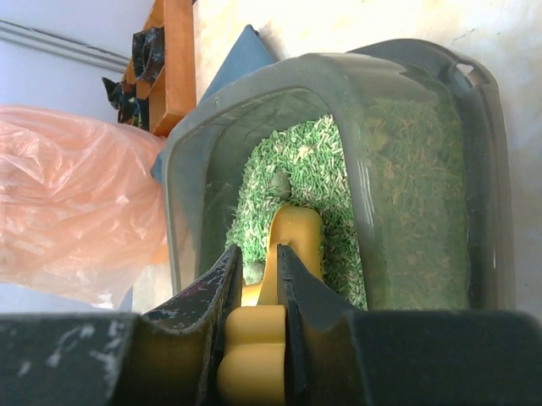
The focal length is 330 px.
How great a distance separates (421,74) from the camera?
0.144 m

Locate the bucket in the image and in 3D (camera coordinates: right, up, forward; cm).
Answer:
(415, 194), at (5.4, 0.4, 12.3)

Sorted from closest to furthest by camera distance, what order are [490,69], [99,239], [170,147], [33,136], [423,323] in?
1. [423,323]
2. [490,69]
3. [170,147]
4. [33,136]
5. [99,239]

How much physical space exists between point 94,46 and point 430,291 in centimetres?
91.5

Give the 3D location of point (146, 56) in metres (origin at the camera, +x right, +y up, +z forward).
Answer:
(-0.217, 0.260, 0.572)

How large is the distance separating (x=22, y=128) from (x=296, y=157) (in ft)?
1.074

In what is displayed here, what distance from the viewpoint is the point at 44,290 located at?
41.8cm

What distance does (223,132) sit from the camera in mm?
299

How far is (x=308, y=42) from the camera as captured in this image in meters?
0.315

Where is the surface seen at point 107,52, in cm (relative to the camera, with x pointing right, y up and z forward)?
(-39.9, 37.7, 80.4)

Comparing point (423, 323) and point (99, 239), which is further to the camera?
point (99, 239)

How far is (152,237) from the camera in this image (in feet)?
1.505

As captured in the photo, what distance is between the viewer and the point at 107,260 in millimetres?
432

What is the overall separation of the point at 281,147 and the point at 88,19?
0.651 meters

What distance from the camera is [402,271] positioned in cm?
11.7

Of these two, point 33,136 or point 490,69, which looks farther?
point 33,136

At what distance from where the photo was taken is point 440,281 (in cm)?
12.3
